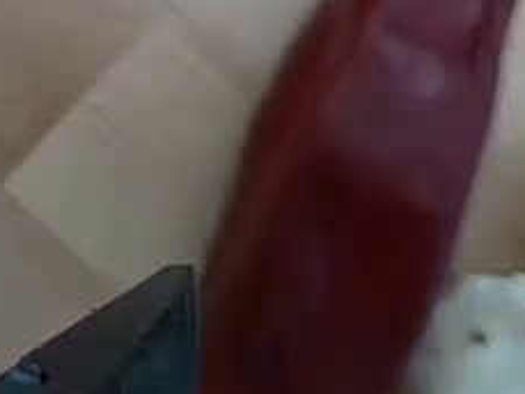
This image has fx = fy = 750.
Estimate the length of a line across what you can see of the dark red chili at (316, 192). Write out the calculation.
True size ≈ 4.1 cm
Edges: (239, 167), (456, 239)
Apparent size = sqrt((456 - 239)^2 + (239 - 167)^2) = 229 px
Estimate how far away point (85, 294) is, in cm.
15.0
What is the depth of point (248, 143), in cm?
14.4
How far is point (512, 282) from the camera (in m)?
0.132
